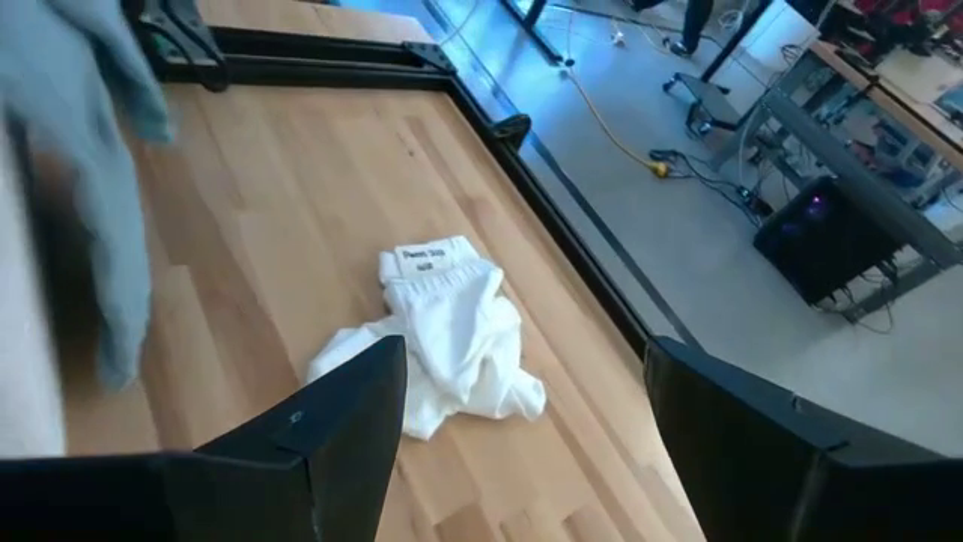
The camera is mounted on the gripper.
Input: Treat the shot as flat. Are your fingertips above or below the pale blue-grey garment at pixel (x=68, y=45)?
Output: Below
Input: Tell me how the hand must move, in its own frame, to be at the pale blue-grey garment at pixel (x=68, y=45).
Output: 19.5 cm left; 7.3 cm up; 13.5 cm forward
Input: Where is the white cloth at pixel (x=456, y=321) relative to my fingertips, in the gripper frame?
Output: 4.0 cm left; 12.6 cm down; 27.0 cm forward
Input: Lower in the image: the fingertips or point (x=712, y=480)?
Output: Point (x=712, y=480)
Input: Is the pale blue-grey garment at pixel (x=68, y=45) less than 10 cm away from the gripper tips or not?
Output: No
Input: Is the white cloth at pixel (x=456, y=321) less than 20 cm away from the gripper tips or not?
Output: No
